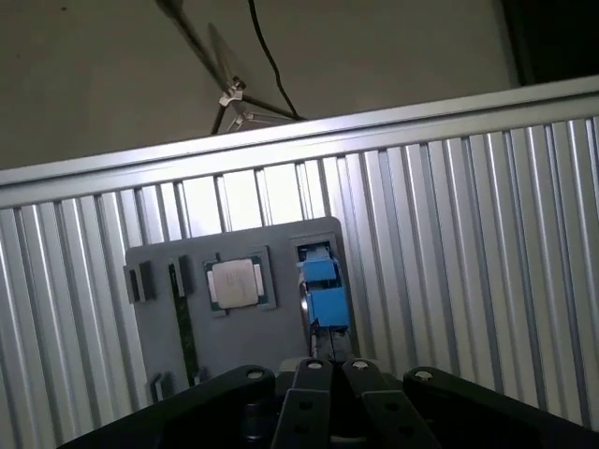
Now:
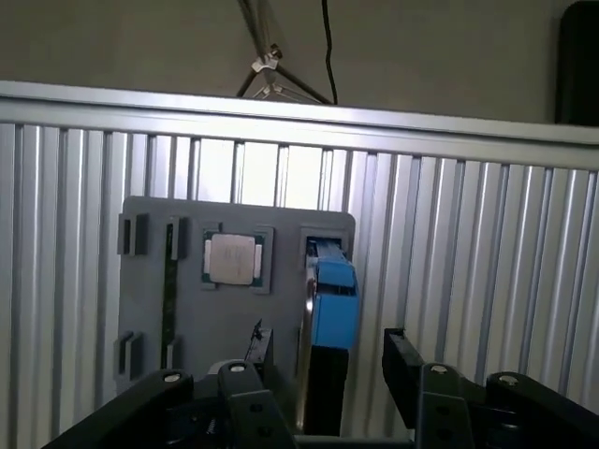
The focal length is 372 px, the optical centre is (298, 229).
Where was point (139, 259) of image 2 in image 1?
[151, 303]
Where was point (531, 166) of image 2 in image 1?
[489, 134]
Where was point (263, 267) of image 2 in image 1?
[265, 284]
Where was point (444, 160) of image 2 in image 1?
[407, 147]
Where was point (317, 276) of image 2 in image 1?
[304, 276]
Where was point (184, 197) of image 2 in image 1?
[179, 237]
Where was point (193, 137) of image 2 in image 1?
[175, 182]
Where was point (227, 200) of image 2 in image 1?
[219, 231]
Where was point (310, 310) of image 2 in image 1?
[305, 308]
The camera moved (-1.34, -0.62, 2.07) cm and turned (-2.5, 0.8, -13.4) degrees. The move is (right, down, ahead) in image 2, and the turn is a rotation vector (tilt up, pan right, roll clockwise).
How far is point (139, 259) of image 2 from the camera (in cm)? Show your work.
Same point in image 1: (151, 303)
Lens distortion: small
With the camera's turn undone = (151, 303) rotated by (2.5, -0.8, 13.4) degrees = (135, 250)
Parallax in y = 250 - 259 = -9 px, too small to triangulate
Depth ≈ 32.7 cm
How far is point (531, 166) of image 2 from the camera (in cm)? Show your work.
Same point in image 1: (489, 134)
Lens distortion: small
With the camera's turn undone = (489, 134) rotated by (2.5, -0.8, 13.4) degrees = (503, 164)
Parallax in x = 503 - 531 = -28 px
Pixels from centre = 503 - 298 = 205 px
Depth = (focal length * move right - pixels from centre * move ahead) / parallax = (372 * (-1.34) - 205 * 2.07) / (-28) = (-498.48 - 424.35) / (-28) = -922.83 / (-28) = 33.0 cm
